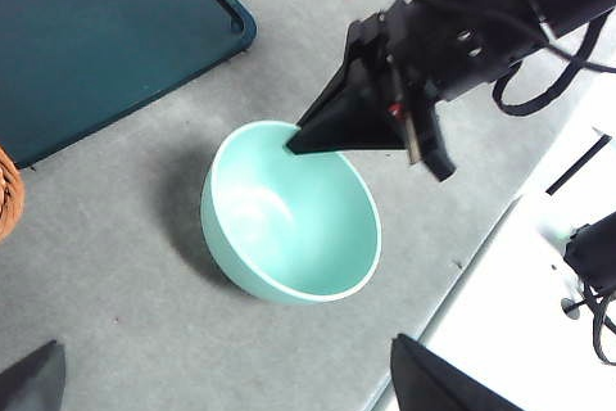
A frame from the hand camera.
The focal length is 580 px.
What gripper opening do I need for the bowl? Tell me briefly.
4.6 inches or so.

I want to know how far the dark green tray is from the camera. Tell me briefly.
16.7 inches, roughly.

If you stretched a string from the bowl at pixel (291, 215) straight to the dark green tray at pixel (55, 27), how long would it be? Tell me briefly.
Close to 8.6 inches.

